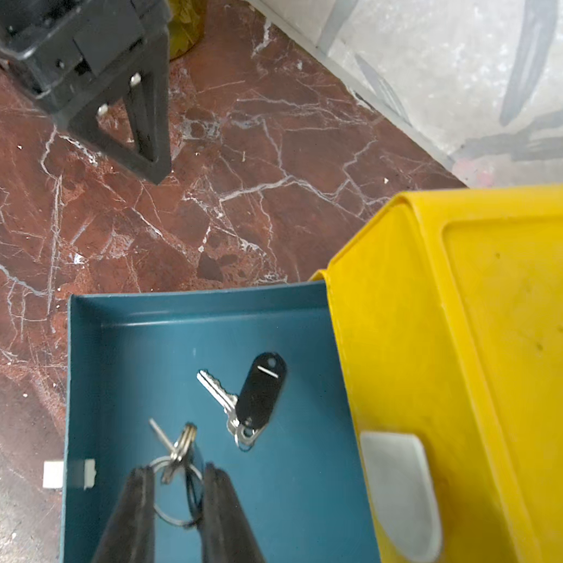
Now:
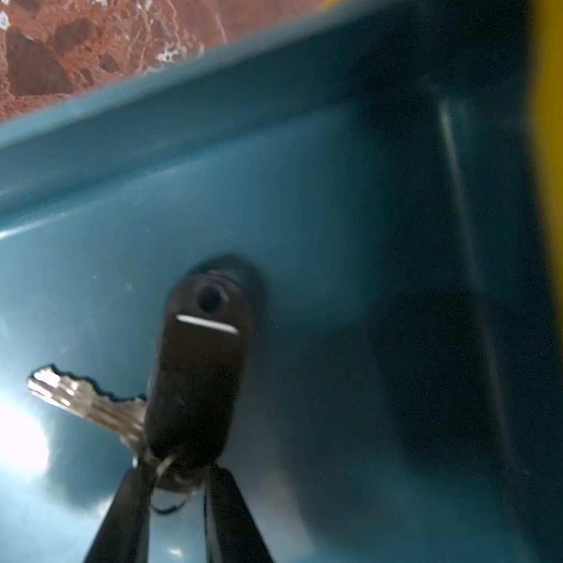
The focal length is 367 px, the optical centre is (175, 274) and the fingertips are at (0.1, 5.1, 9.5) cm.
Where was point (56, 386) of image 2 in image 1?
[206, 378]
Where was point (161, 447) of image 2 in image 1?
[241, 417]
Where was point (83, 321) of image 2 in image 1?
[219, 357]
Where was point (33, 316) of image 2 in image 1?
[202, 351]
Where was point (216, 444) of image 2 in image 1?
[264, 421]
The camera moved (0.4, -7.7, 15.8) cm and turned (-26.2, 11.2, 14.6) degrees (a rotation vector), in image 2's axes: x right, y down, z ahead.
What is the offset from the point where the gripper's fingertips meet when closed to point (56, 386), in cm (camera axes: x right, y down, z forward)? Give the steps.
Same point in image 1: (206, 378)
Lens distortion: small
Corrected for the turn = (206, 378) rotated by (26.2, -11.2, -14.6) degrees = (137, 206)
Parallax in y = 206 - 386 = -180 px
Pixels from centre = 206 - 274 = -68 px
Depth = (focal length * move down - pixels from centre * move ahead) / parallax = (367 * (-7.7) - (-68) * 15.8) / (-180) = (-2825.9 - (-1074.4)) / (-180) = -1751.5 / (-180) = 9.7 cm
Right of the camera: about -3.2 cm
Down from the camera: about 2.8 cm
Offset = (right, down, depth) - fingertips = (-3.2, 2.8, 9.7) - (0.1, 5.1, 9.5) = (-3.3, -2.3, 0.2) cm
Would closing now pinch that exact spot? no
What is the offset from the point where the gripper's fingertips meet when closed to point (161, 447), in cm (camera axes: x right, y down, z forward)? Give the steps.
Same point in image 1: (241, 417)
Lens distortion: small
Corrected for the turn = (241, 417) rotated by (26.2, -11.2, -14.6) degrees = (177, 232)
Parallax in y = 232 - 447 = -215 px
Pixels from centre = 232 - 274 = -42 px
Depth = (focal length * move down - pixels from centre * move ahead) / parallax = (367 * (-7.7) - (-42) * 15.8) / (-215) = (-2825.9 - (-663.6)) / (-215) = -2162.3 / (-215) = 10.1 cm
Right of the camera: about -0.4 cm
Down from the camera: about 4.4 cm
Offset = (right, down, depth) - fingertips = (-0.4, 4.4, 10.1) - (0.1, 5.1, 9.5) = (-0.5, -0.7, 0.6) cm
Would closing now pinch that exact spot? maybe
